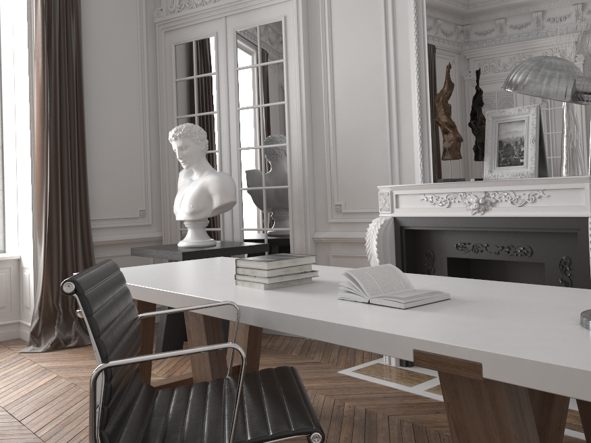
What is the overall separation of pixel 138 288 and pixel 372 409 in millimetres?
1384

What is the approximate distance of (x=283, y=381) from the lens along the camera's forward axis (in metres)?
1.75

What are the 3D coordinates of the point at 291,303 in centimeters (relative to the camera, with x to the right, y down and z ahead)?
(-1, 26, 193)

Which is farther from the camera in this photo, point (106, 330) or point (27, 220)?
point (27, 220)

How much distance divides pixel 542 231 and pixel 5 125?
174 inches

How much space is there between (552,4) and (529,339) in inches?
104

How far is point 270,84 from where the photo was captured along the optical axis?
471cm

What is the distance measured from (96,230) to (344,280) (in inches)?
143

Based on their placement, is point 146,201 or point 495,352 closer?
point 495,352

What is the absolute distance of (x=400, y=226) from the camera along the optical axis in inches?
148

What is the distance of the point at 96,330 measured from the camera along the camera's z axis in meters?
1.36

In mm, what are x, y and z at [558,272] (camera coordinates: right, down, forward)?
(1375, 262, 3154)

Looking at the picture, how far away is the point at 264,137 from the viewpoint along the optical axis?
4.77m

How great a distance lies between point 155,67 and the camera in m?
5.43

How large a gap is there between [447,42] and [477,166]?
0.84 m

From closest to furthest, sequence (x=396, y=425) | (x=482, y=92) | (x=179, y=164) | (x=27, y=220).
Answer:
1. (x=396, y=425)
2. (x=482, y=92)
3. (x=27, y=220)
4. (x=179, y=164)

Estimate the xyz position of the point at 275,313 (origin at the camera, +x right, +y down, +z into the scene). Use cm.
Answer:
(-6, 28, 181)

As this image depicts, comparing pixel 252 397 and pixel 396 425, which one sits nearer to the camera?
pixel 252 397

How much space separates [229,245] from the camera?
4403 millimetres

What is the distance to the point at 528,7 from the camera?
3.43 metres

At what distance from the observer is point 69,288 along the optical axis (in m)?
1.35

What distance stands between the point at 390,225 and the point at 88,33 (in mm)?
3136

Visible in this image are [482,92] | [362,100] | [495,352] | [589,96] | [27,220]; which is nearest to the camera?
[495,352]
